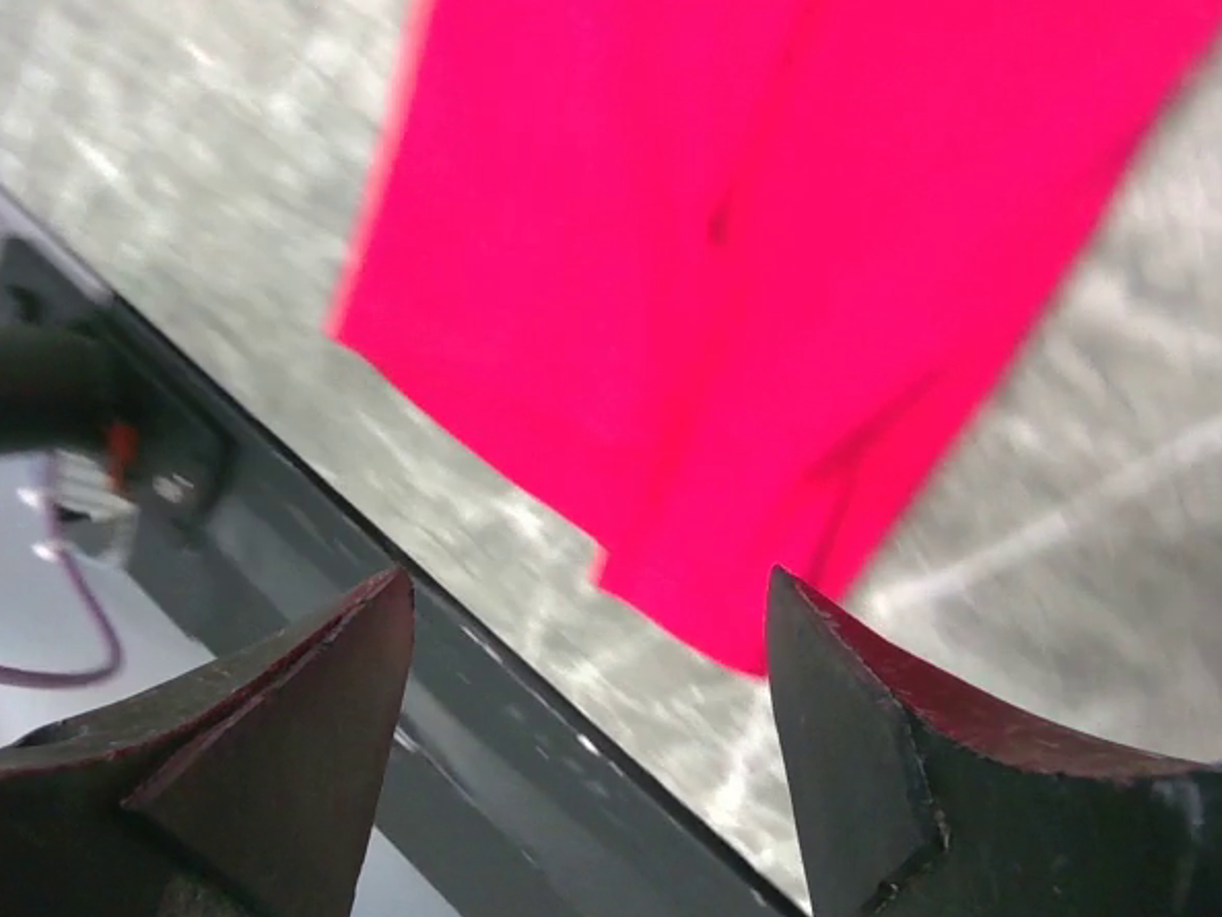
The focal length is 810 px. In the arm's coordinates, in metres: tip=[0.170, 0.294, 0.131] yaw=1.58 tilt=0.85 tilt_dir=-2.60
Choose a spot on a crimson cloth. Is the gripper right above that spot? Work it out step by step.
Crimson cloth: pixel (709, 258)
Where the gripper would land: (785, 498)
Gap right in the picture ≈ -0.025 m
Gap up in the picture ≈ 0.071 m
Picture right, in the arm's axes = (cos(yaw), sin(yaw)) = (cos(1.58), sin(1.58)) = (-0.009, 1.000)
Picture up, in the arm's axes = (-sin(yaw), cos(yaw)) = (-1.000, -0.009)
Move = gap right × picture right + gap up × picture up = -0.025 × (-0.009, 1.000) + 0.071 × (-1.000, -0.009) = (-0.071, -0.026) m
New position = tip + move = (0.170, 0.294) + (-0.071, -0.026) = (0.099, 0.268) m
Distance to move = √((-0.071)² + (-0.026)²) = 0.076 m
Lined up (within 0.02 m)? 0.076 ≥ 0.02, so no
